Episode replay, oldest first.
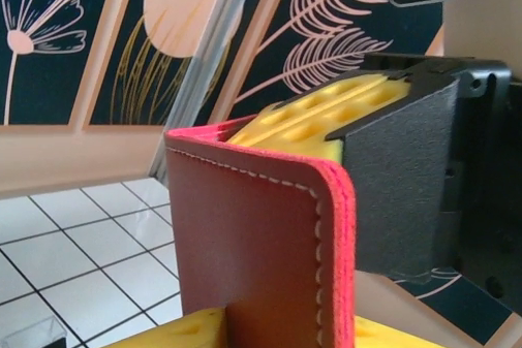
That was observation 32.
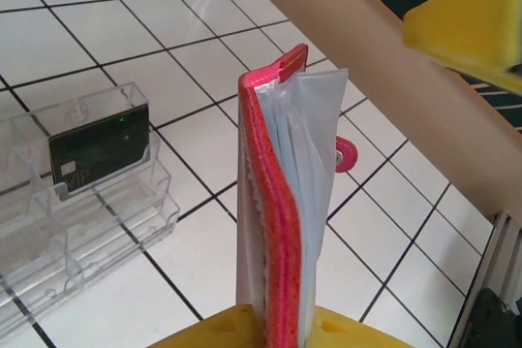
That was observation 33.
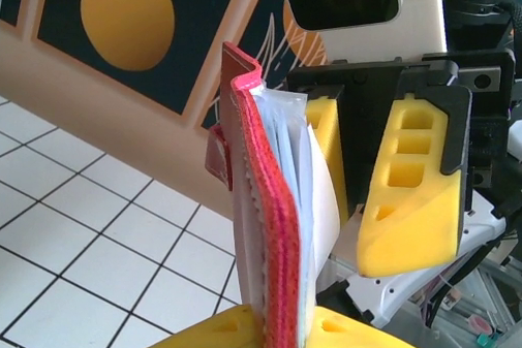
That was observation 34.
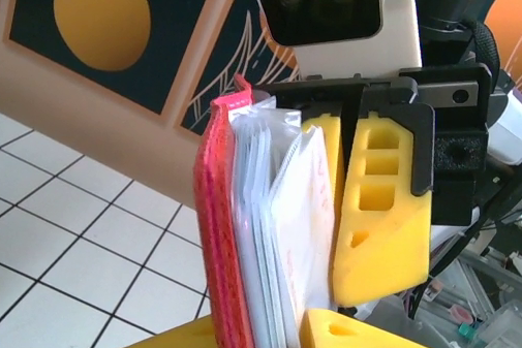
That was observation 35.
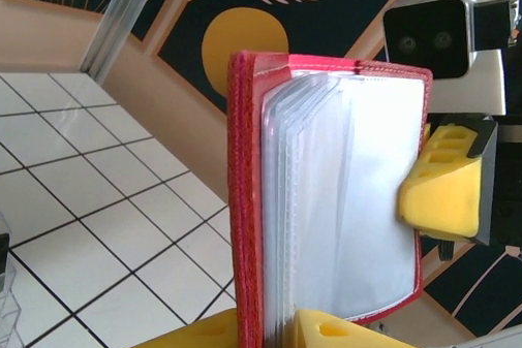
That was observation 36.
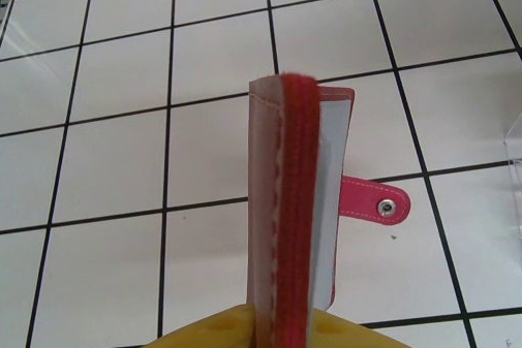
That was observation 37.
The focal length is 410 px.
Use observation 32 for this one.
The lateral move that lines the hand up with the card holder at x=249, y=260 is 0.5 cm to the left.
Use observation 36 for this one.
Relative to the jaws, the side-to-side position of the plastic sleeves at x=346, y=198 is 2.5 cm to the right.
